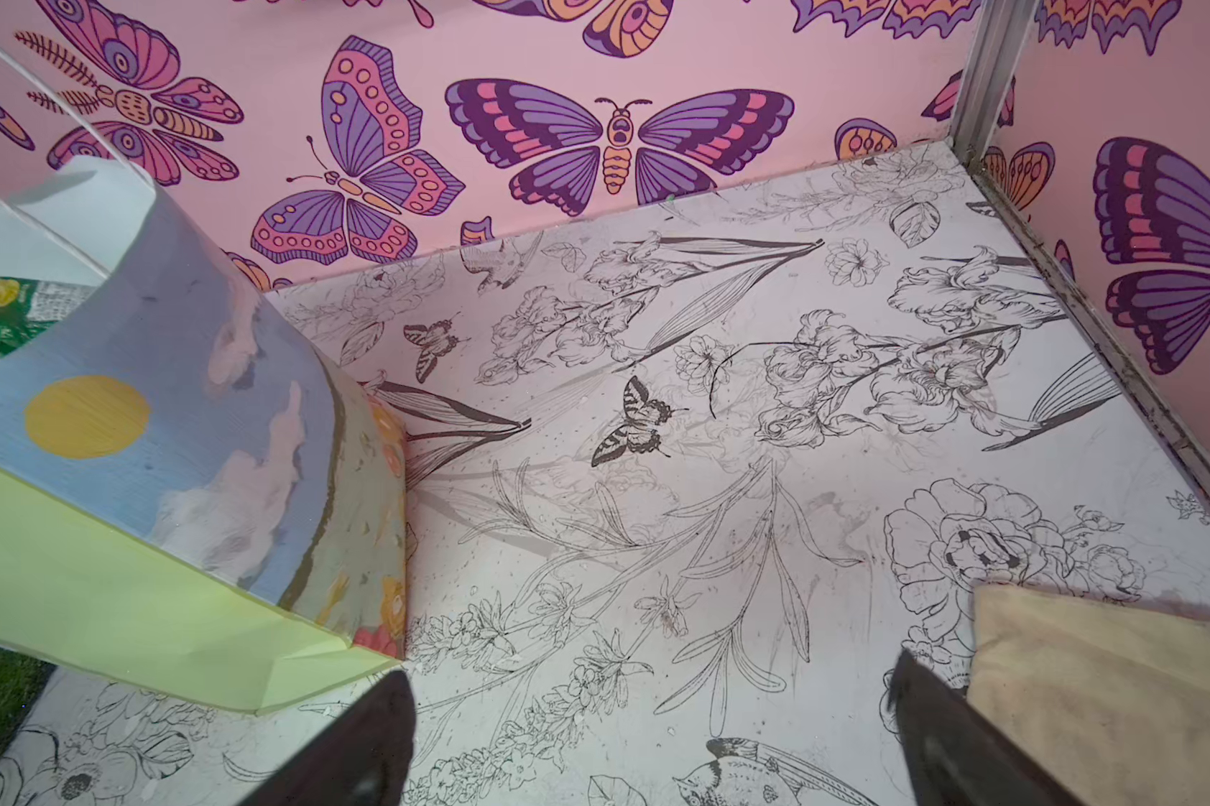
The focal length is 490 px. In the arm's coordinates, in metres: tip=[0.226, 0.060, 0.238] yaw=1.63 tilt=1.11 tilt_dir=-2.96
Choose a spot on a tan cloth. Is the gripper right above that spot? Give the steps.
Tan cloth: pixel (1136, 698)
Spot straight below the gripper: (745, 768)
Offset right in the image ≈ 0.204 m
Offset up in the image ≈ 0.028 m
Image right, in the arm's axes = (cos(yaw), sin(yaw)) = (cos(1.63), sin(1.63)) = (-0.059, 0.998)
Image up, in the arm's axes = (-sin(yaw), cos(yaw)) = (-0.998, -0.059)
Move = offset right * image right + offset up * image up = 0.204 * (-0.059, 0.998) + 0.028 * (-0.998, -0.059) = (-0.040, 0.202) m
Target = tip + move = (0.226, 0.060) + (-0.040, 0.202) = (0.186, 0.262) m
Length of the move = sqrt((-0.040)^2 + 0.202^2) = 0.206 m
Lined up (within 0.02 m)? 0.206 >= 0.02, so no
